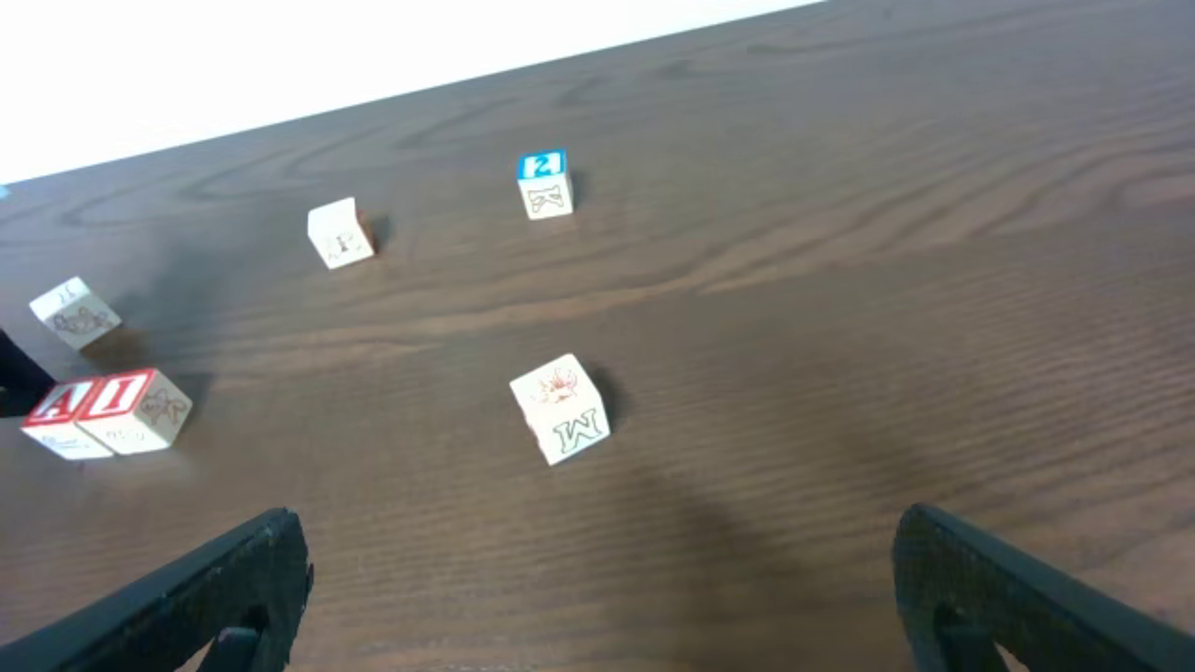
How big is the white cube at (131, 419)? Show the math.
True size: about 4.3 cm
Edges: (112, 448), (161, 375)
Size in pixels = sqrt((161 - 112)^2 + (448 - 375)^2) = 88 px
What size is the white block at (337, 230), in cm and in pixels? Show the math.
True size: about 3.8 cm
Edges: (328, 204), (349, 262)
Size in pixels = sqrt((349 - 328)^2 + (262 - 204)^2) = 62 px
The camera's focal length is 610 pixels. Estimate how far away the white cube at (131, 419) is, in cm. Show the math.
Distance from the camera = focal length * true size / size in pixels = 610 * 4.3 / 88 = 29.8 cm
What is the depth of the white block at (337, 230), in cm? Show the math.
Distance from the camera = focal length * true size / size in pixels = 610 * 3.8 / 62 = 37.4 cm
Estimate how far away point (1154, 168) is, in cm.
32.7
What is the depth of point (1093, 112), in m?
0.37
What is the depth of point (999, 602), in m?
0.07
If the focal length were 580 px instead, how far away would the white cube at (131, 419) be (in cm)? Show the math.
Distance from the camera = focal length * true size / size in pixels = 580 * 4.3 / 88 = 28.3 cm
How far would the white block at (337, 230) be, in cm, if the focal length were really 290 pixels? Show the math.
Distance from the camera = focal length * true size / size in pixels = 290 * 3.8 / 62 = 17.8 cm
